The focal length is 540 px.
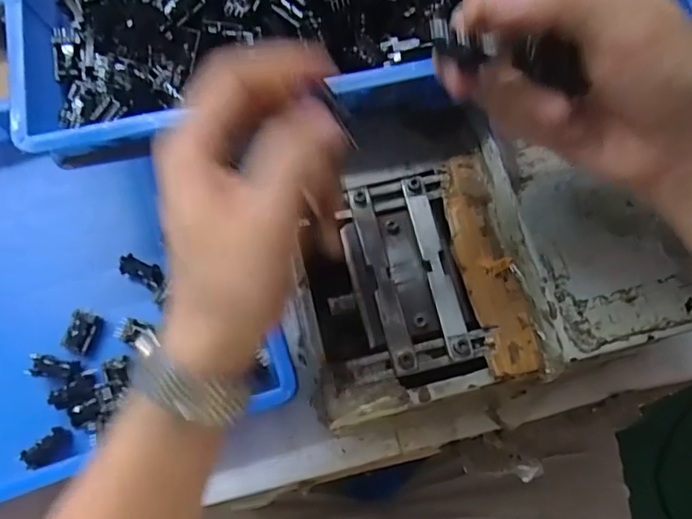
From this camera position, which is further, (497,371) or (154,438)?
(497,371)

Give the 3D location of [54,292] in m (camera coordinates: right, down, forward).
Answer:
(-0.240, 0.027, 0.443)

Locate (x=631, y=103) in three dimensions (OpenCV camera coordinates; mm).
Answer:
(117, -64, 220)

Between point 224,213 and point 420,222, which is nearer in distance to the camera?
point 224,213

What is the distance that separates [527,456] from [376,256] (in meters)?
0.190

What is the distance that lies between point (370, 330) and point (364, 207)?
7.8 centimetres

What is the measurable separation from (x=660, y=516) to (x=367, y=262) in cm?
50.0

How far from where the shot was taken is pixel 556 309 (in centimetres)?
31.8

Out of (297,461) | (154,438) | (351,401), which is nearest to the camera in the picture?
(154,438)

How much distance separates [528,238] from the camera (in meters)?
0.331

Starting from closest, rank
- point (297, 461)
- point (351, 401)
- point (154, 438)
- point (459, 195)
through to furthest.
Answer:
point (154, 438), point (351, 401), point (459, 195), point (297, 461)

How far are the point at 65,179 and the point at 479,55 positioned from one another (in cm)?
35.5

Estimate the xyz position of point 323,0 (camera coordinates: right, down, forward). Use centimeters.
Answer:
(-1.4, -15.5, 32.3)

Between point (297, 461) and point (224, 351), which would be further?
point (297, 461)

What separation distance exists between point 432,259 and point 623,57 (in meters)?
0.159

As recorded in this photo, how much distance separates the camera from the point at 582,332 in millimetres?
315

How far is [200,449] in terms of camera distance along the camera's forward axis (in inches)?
9.82

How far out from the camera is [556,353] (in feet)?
1.044

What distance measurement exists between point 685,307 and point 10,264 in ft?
1.600

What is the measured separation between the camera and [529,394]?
38.5 cm

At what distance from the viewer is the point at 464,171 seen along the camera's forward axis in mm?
355

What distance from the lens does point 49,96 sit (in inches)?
13.33

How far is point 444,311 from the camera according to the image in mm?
327
